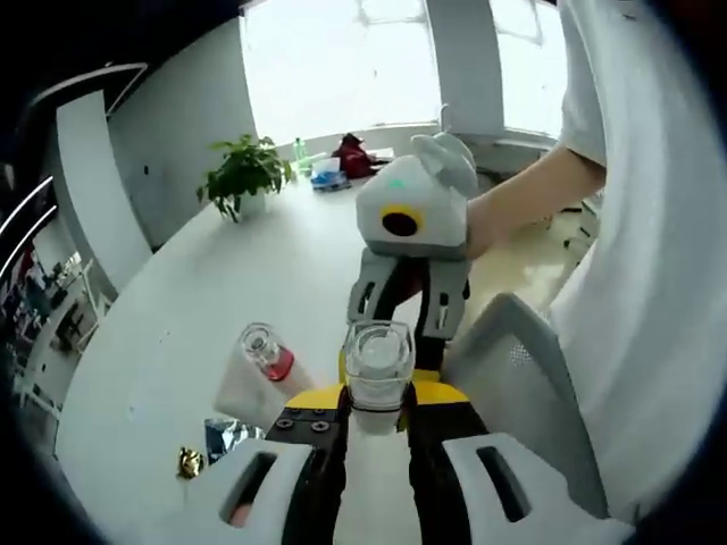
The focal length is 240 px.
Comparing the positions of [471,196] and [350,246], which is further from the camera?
[350,246]

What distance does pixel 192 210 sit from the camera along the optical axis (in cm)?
238.0

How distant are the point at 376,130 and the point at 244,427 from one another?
2325 mm

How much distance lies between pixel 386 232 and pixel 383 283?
0.043 m

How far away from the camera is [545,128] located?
1760mm

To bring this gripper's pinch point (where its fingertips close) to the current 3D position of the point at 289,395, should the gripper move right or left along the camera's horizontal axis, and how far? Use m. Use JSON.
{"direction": "left", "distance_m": 0.082}

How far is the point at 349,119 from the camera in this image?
1972mm

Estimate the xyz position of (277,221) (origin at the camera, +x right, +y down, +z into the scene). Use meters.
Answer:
(-0.328, -0.182, 0.813)

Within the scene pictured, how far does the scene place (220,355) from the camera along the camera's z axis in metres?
0.381

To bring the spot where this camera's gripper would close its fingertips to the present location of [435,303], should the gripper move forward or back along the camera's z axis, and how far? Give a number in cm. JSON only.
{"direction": "forward", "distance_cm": 3.8}

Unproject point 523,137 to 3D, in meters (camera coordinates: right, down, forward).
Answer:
(1.583, -1.381, 1.810)

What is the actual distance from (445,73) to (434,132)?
627 millimetres

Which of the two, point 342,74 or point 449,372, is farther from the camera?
point 342,74

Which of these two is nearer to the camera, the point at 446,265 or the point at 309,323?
the point at 446,265

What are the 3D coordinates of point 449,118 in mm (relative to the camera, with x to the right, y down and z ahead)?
(739, -1414, 1799)

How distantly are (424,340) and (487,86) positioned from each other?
8.272 ft

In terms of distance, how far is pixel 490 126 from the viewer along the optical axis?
5.912ft

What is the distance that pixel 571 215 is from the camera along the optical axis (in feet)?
7.083

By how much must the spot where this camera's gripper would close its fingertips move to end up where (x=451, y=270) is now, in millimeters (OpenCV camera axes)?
(63, -52, 46)

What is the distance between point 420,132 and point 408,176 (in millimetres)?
2241

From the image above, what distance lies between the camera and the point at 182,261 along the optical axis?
0.715 metres

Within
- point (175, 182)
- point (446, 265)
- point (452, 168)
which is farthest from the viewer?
point (175, 182)

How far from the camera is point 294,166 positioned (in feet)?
4.708

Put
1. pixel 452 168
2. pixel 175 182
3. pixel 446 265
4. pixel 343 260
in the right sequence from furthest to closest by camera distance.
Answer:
1. pixel 175 182
2. pixel 343 260
3. pixel 446 265
4. pixel 452 168

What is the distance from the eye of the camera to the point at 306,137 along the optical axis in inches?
81.88

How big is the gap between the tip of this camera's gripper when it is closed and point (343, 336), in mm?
280

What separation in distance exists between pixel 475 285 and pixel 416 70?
1.969m
